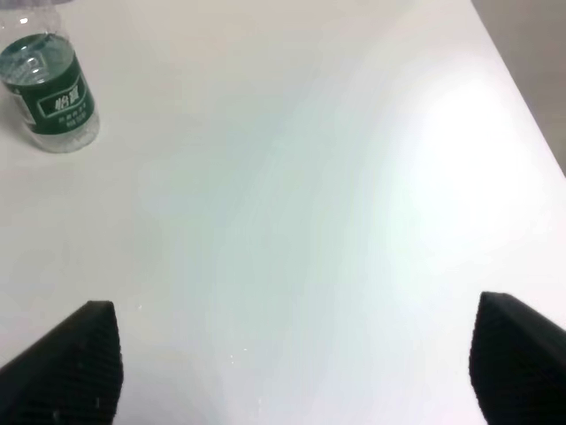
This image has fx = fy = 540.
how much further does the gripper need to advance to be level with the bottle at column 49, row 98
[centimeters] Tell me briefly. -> About 28.8cm along the axis.
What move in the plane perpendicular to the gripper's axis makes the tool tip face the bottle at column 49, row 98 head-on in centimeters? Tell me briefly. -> 15.9cm to the left and 0.1cm up, then it's aligned.
